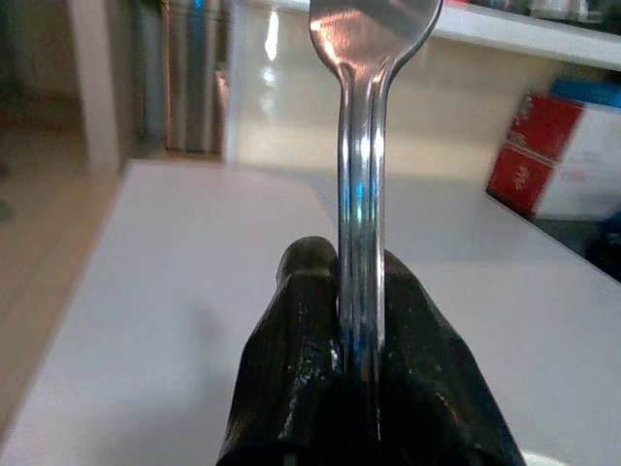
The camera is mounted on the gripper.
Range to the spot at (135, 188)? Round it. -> 58 centimetres
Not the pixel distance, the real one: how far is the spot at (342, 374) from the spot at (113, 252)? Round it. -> 43 centimetres
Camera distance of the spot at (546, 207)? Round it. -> 72 centimetres
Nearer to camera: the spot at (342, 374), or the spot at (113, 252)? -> the spot at (342, 374)
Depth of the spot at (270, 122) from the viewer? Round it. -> 69 centimetres
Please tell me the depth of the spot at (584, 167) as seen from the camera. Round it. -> 69 centimetres
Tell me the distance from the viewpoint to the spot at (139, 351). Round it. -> 32 centimetres
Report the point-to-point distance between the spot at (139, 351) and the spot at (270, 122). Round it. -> 48 centimetres
